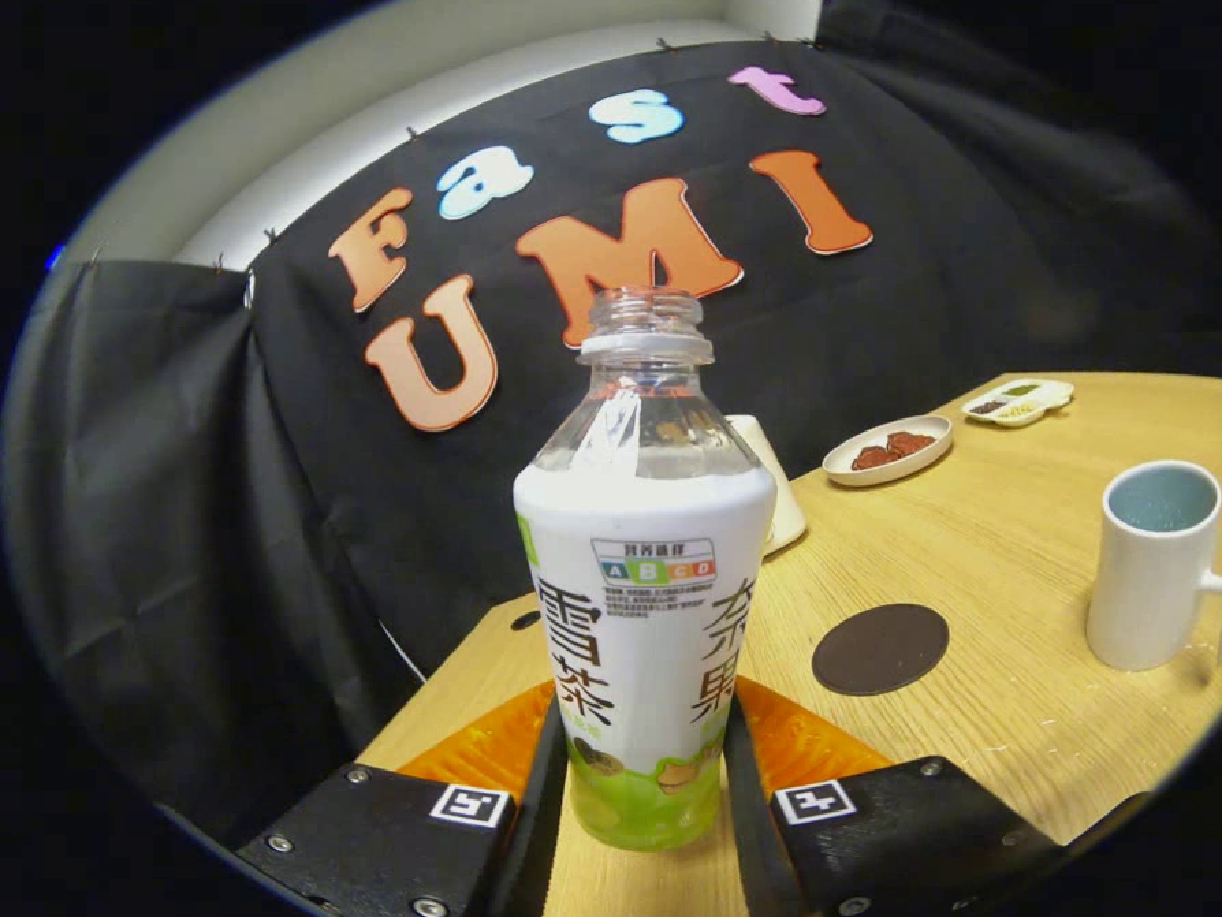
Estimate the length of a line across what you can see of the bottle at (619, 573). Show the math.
Real span ~ 4.8 cm
Opposite edges: (536, 590), (762, 545)
Span in pixels = sqrt((762 - 536)**2 + (590 - 545)**2) = 230 px
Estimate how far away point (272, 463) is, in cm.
72.2
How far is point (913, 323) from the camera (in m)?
0.664
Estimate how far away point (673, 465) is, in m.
0.082
